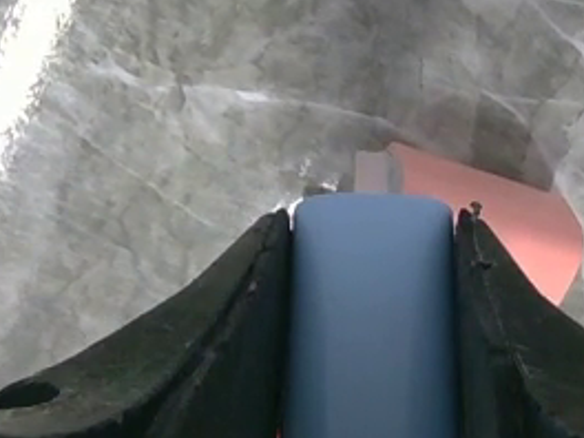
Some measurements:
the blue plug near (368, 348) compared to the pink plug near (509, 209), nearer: the blue plug
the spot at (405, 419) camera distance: 12.4 centimetres
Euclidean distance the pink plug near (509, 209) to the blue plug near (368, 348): 6.7 centimetres
